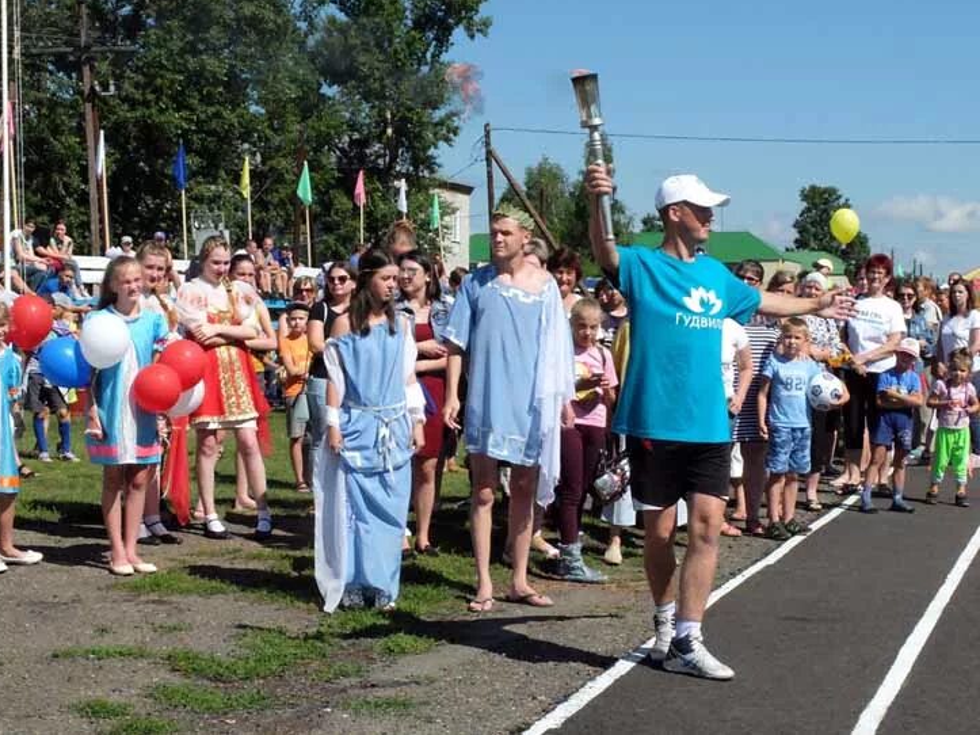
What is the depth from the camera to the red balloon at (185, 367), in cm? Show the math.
Edge pixels: (167, 343), (202, 380)
Real span across the view ≈ 31.7 cm
Span in pixels = √((202 − 167)² + (380 − 343)²) = 51 px
Focal length ≈ 1420 px
Depth = focal length × real span / span in pixels = 1420 × 31.7 / 51 = 882.6 cm
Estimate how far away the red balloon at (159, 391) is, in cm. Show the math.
Edge pixels: (156, 362), (156, 414)
Real span across the view ≈ 31.8 cm
Span in pixels = 414 − 362 = 52 px
Depth = focal length × real span / span in pixels = 1420 × 31.8 / 52 = 868.4 cm
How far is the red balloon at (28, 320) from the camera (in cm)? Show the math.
Edge pixels: (31, 294), (31, 352)
Real span across the view ≈ 37.7 cm
Span in pixels = 352 − 294 = 58 px
Depth = focal length × real span / span in pixels = 1420 × 37.7 / 58 = 923.0 cm
